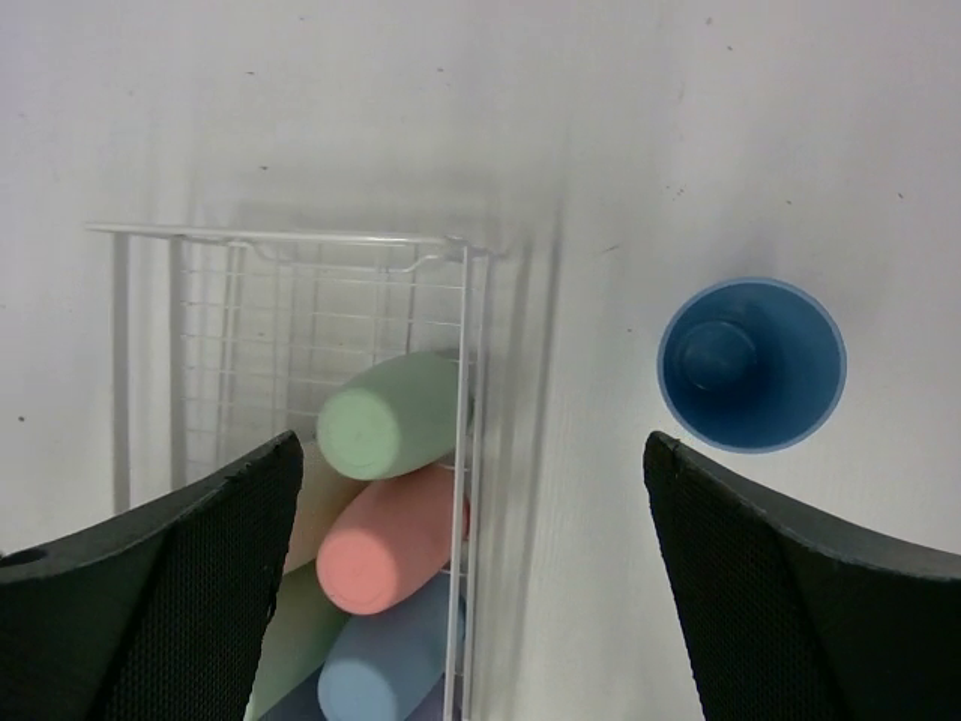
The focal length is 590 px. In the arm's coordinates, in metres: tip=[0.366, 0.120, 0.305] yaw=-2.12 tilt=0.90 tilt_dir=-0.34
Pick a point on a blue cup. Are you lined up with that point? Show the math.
Blue cup: pixel (385, 660)
Going straight down, the gripper lands at: (576, 391)
Error right in the image: about -0.103 m
Error up in the image: about -0.154 m
Image right, in the arm's axes = (cos(yaw), sin(yaw)) = (cos(-2.12), sin(-2.12)) = (-0.522, -0.853)
Image up, in the arm's axes = (-sin(yaw), cos(yaw)) = (0.853, -0.522)
Move = error right * image right + error up * image up = -0.103 * (-0.522, -0.853) + (-0.154) * (0.853, -0.522) = (-0.078, 0.168) m
Goal = tip + move = (0.366, 0.120) + (-0.078, 0.168) = (0.288, 0.288) m
Length of the move = sqrt((-0.078)^2 + 0.168^2) = 0.185 m
Lined up (within 0.02 m)? 0.185 >= 0.02, so no
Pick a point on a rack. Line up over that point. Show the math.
Rack: pixel (268, 319)
Going straight down, the gripper lands at: (576, 391)
Error right in the image: about -0.260 m
Error up in the image: about 0.061 m
Image right, in the arm's axes = (cos(yaw), sin(yaw)) = (cos(-2.12), sin(-2.12)) = (-0.522, -0.853)
Image up, in the arm's axes = (-sin(yaw), cos(yaw)) = (0.853, -0.522)
Move = error right * image right + error up * image up = -0.260 * (-0.522, -0.853) + 0.061 * (0.853, -0.522) = (0.188, 0.190) m
Goal = tip + move = (0.366, 0.120) + (0.188, 0.190) = (0.554, 0.310) m
Length of the move = sqrt(0.188^2 + 0.190^2) = 0.267 m
Lined up before moving (within 0.02 m)? 0.267 >= 0.02, so no
